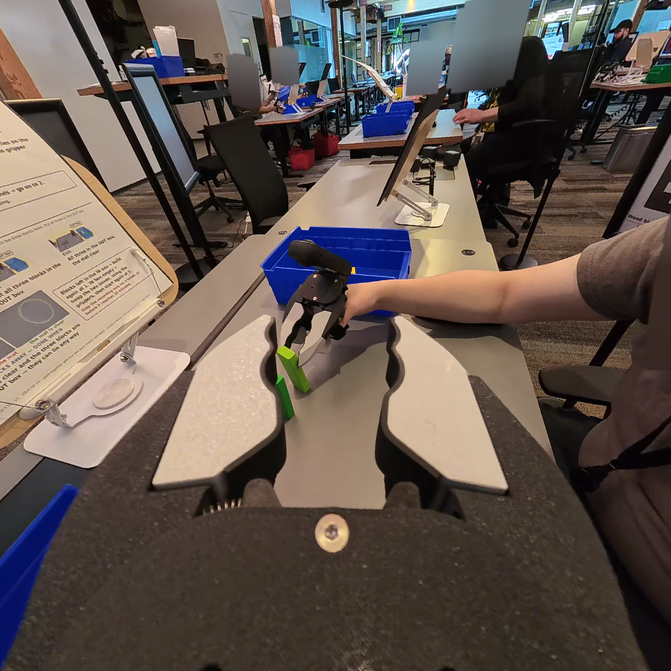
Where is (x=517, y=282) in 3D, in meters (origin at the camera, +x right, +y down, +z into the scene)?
(0.312, -0.091, 0.482)

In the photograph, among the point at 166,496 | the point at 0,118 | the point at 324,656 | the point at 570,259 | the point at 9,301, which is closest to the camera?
the point at 324,656

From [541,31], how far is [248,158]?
6.156 metres

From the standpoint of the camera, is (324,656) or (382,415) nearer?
(324,656)

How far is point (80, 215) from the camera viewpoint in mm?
381

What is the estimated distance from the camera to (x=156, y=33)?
1.709 m

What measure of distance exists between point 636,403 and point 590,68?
1.719 metres

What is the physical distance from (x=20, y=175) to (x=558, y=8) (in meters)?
7.997

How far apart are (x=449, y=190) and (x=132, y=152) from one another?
565.3 centimetres

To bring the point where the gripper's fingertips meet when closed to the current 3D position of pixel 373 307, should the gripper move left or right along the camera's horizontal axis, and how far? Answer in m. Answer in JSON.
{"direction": "right", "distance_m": 0.068}

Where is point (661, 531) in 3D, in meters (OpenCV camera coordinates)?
(0.361, 0.217, 0.312)

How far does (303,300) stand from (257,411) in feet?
1.255

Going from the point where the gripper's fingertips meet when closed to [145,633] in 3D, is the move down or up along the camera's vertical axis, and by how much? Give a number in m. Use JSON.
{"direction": "down", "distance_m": 0.049}

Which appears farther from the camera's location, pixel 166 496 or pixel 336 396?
pixel 336 396

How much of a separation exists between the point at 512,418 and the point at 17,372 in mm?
456

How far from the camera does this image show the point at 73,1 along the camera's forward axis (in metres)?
3.661

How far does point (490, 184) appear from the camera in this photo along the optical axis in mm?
1974

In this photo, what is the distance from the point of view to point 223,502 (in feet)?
0.212

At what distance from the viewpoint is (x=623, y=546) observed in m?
0.352

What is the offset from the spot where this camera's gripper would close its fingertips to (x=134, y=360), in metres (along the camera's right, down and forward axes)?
(-0.381, 0.055, 0.390)

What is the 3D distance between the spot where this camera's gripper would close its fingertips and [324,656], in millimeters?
118

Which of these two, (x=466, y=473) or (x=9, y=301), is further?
(x=9, y=301)

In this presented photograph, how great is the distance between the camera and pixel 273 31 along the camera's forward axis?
4861 millimetres

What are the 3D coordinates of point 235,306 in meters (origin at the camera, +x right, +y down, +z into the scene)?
(-0.236, -0.068, 0.666)

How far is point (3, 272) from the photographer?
309mm

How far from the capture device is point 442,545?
0.048 metres

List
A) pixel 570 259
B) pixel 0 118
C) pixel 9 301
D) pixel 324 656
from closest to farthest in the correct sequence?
pixel 324 656, pixel 9 301, pixel 0 118, pixel 570 259
